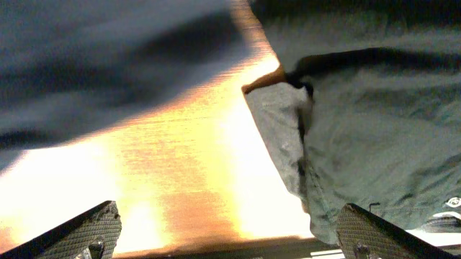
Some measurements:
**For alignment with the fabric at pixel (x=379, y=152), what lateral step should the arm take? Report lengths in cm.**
right by 15.4 centimetres

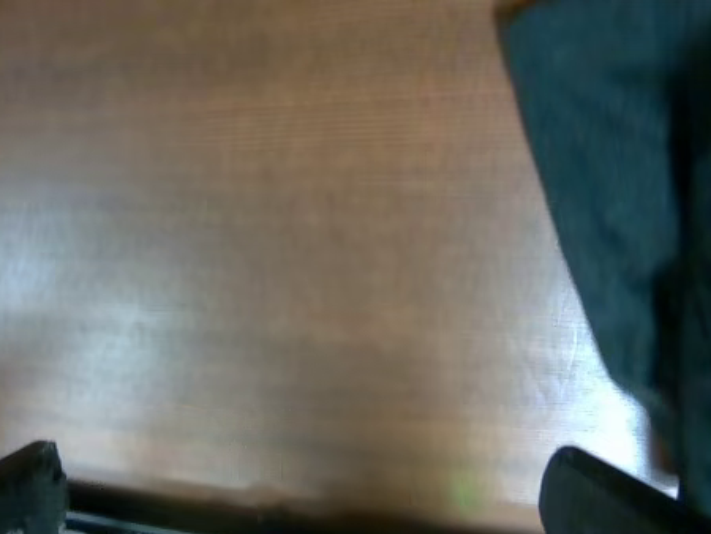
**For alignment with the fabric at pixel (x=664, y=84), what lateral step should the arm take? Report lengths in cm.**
right by 11.6 centimetres

